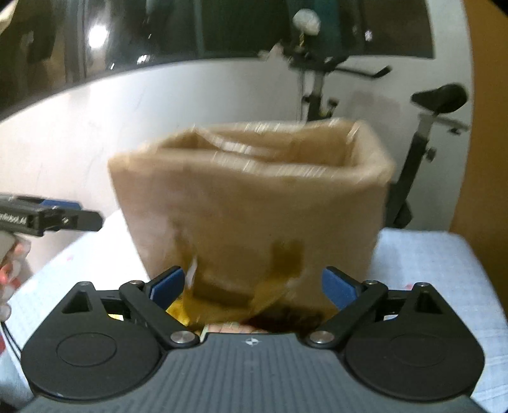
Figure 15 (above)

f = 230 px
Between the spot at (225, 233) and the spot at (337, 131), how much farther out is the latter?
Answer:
10.4cm
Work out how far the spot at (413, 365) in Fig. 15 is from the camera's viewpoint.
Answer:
3.7cm
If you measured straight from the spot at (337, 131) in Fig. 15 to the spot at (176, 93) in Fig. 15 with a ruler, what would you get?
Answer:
106.2cm
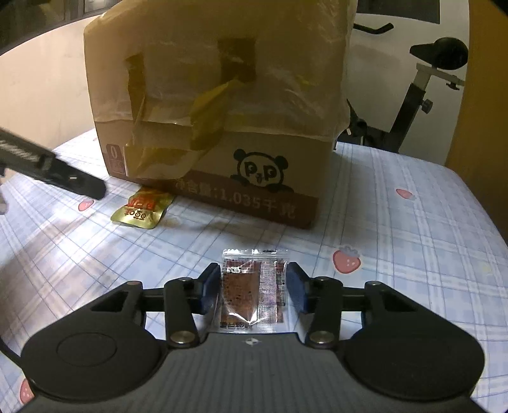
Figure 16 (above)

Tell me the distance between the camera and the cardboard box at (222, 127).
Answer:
17.9cm
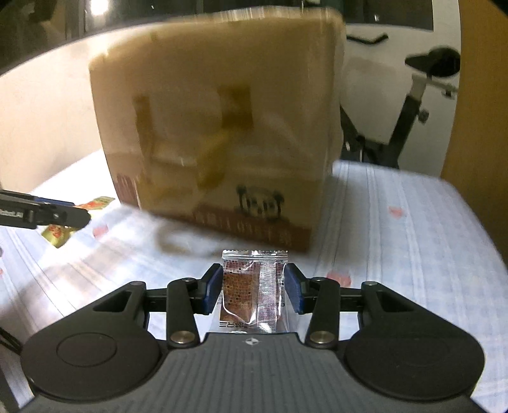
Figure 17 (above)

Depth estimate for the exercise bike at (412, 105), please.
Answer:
67.0cm
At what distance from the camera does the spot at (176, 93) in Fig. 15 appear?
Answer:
109.9cm
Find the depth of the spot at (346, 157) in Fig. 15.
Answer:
31.4cm
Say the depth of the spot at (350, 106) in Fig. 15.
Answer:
119.7cm
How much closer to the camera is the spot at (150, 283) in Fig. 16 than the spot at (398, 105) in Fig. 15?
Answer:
77.1cm
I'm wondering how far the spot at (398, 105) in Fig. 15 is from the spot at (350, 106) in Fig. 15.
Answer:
32.0cm
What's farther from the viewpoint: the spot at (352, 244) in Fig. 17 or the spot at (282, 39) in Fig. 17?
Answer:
The spot at (352, 244) in Fig. 17
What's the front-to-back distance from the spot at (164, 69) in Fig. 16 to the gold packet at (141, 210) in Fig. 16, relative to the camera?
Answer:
5.2cm
